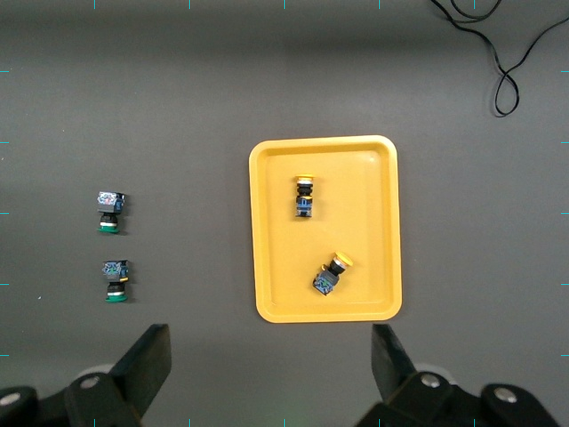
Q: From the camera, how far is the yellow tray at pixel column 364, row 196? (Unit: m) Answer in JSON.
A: {"value_m": 0.641}
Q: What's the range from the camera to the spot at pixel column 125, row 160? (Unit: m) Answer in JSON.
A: {"value_m": 0.674}
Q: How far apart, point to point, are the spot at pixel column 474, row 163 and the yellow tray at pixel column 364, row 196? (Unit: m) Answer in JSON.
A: {"value_m": 0.209}
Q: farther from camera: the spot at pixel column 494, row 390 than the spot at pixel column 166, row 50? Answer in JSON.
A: {"value": false}
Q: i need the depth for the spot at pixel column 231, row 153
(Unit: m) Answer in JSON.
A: {"value_m": 0.659}
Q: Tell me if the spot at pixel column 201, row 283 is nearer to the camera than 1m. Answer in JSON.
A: {"value": true}
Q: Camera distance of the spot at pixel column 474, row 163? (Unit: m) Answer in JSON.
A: {"value_m": 0.626}
